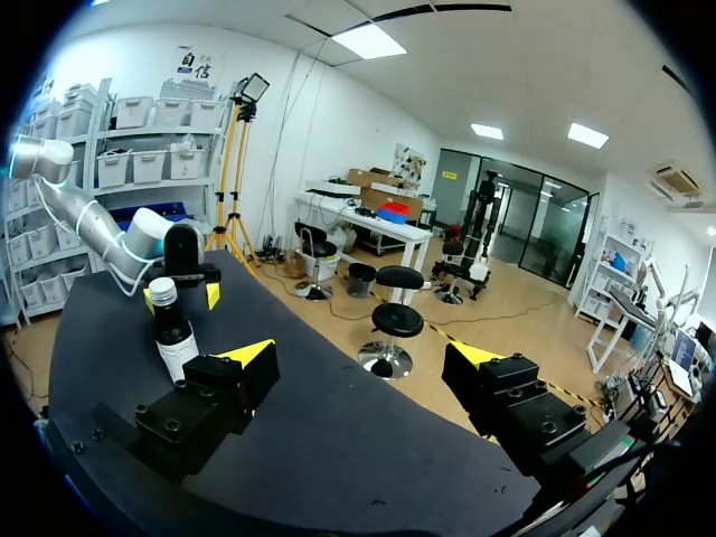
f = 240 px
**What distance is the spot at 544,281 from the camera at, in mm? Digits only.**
3757

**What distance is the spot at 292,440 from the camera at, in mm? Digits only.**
266

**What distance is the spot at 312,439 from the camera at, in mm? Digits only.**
274

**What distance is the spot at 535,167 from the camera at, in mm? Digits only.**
3583

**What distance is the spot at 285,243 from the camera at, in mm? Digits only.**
2851

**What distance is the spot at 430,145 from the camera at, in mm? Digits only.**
4405

